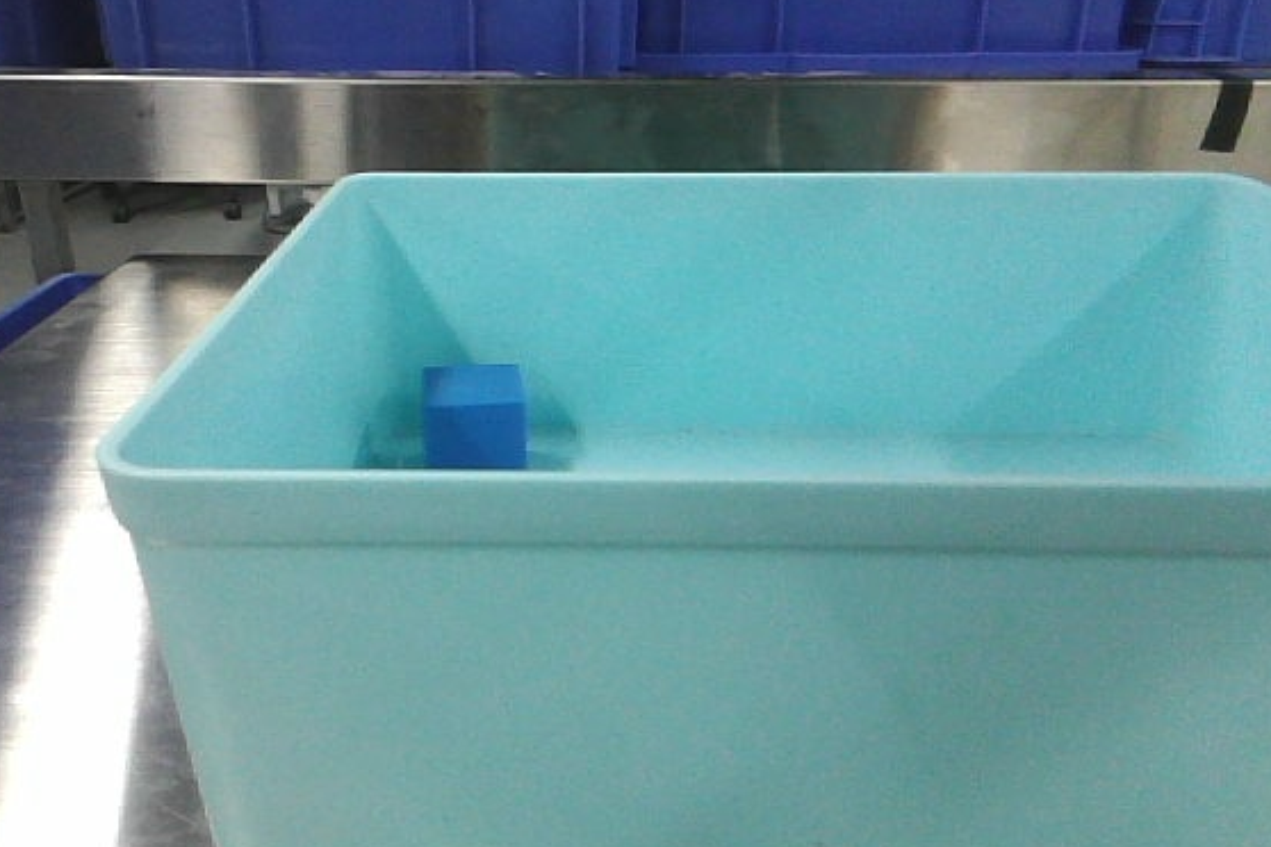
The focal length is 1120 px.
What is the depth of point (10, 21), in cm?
69.4
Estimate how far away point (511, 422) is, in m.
0.379
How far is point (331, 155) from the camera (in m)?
0.633
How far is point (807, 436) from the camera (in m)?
0.429
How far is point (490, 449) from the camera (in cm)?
38.2
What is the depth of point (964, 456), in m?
0.418
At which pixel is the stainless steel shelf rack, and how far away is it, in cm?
(126, 130), 63.4 cm
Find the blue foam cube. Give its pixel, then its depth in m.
(477, 415), 0.376 m
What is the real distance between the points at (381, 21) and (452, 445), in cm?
40.7
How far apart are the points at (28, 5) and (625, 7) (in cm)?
37.4
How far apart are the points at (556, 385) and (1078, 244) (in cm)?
19.8
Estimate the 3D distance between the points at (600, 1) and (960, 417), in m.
0.379
